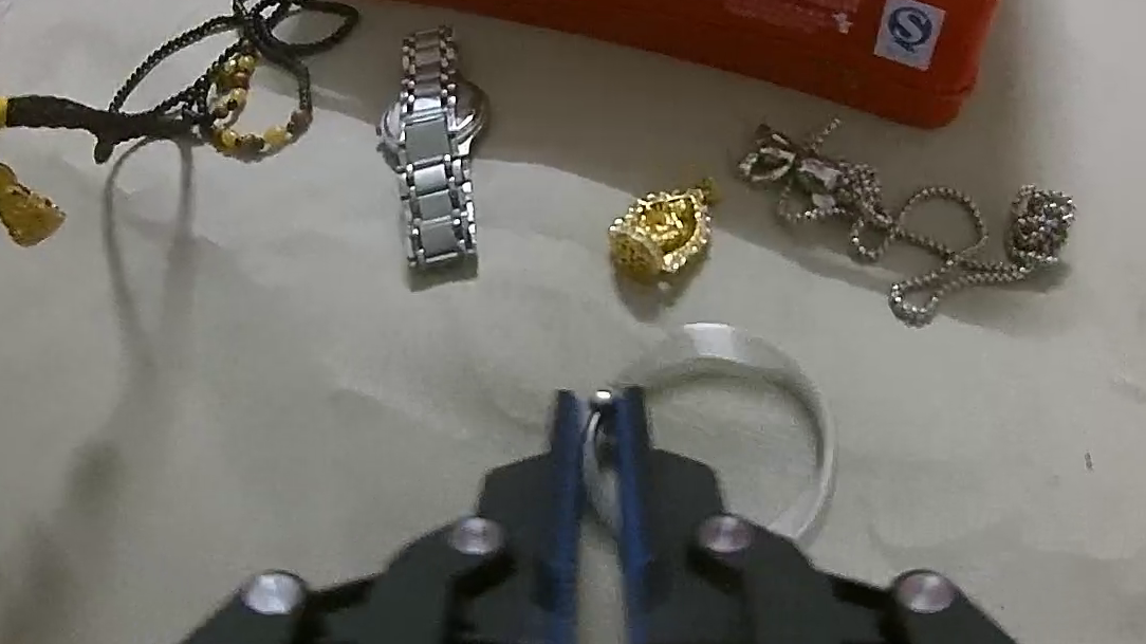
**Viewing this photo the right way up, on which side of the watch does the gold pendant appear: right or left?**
right

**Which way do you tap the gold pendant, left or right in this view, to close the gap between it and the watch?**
left

